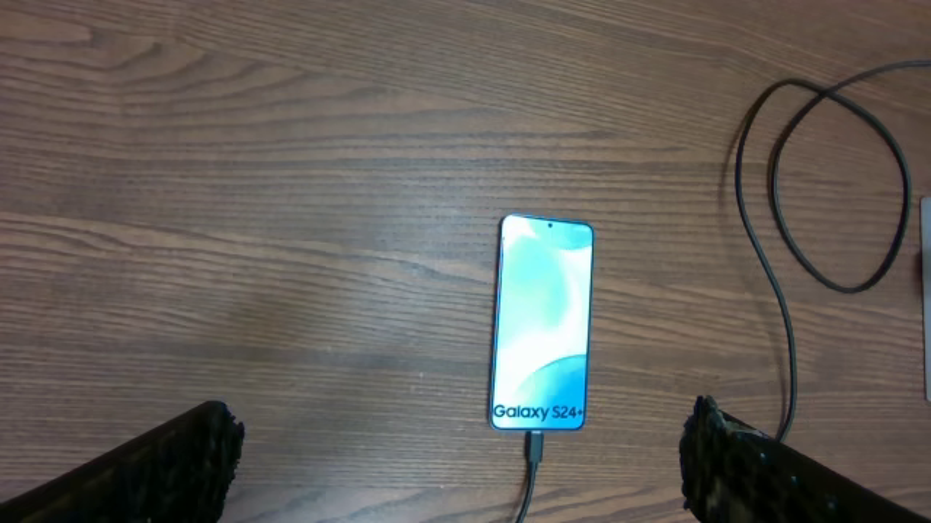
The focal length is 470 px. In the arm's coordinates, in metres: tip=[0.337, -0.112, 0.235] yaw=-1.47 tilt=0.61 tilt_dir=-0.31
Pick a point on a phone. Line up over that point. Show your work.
Phone: pixel (538, 394)
Where the gripper would land: (370, 342)
Error right in the picture ≈ 0.122 m
Error up in the picture ≈ -0.038 m
Picture right, in the arm's axes = (cos(yaw), sin(yaw)) = (cos(-1.47), sin(-1.47)) = (0.101, -0.995)
Picture up, in the arm's axes = (-sin(yaw), cos(yaw)) = (0.995, 0.101)
Move = error right · picture right + error up · picture up = 0.122 · (0.101, -0.995) + (-0.038) · (0.995, 0.101) = (-0.025, -0.125) m
Target = tip + move = (0.337, -0.112) + (-0.025, -0.125) = (0.312, -0.237) m
Length of the move = √((-0.025)² + (-0.125)²) = 0.127 m
Lined up before moving (within 0.02 m)? 0.127 ≥ 0.02, so no
